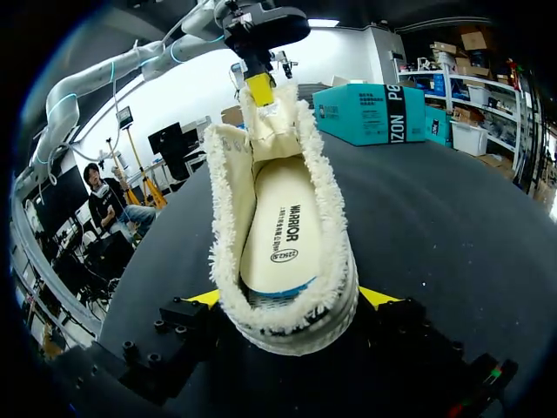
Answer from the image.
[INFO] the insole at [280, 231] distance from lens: 9.9 centimetres.
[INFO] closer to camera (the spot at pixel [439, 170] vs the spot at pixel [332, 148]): The spot at pixel [439, 170].
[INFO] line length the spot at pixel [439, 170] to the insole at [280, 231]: 29.7 centimetres.
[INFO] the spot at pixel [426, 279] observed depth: 9.7 centimetres.
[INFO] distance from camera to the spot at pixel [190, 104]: 245.4 centimetres.
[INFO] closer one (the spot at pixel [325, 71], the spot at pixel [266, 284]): The spot at pixel [266, 284].
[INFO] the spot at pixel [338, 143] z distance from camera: 40.9 centimetres.
